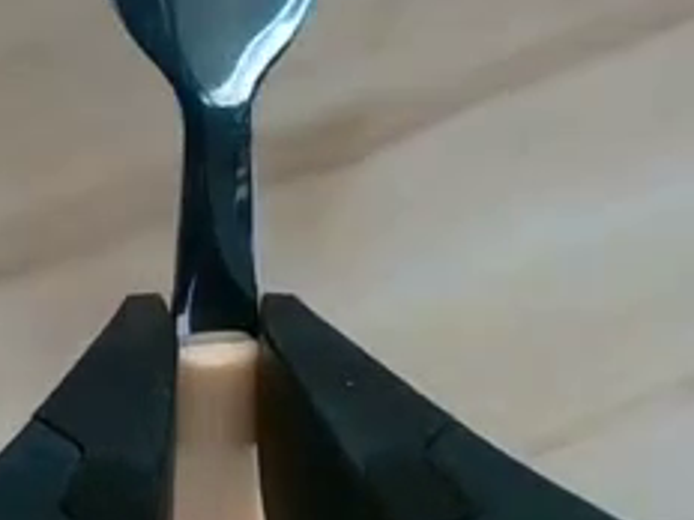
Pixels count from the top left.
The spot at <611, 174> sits 199 millimeters from the camera.
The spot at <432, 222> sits 185 millimeters from the camera.
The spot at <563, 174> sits 193 millimeters from the camera.
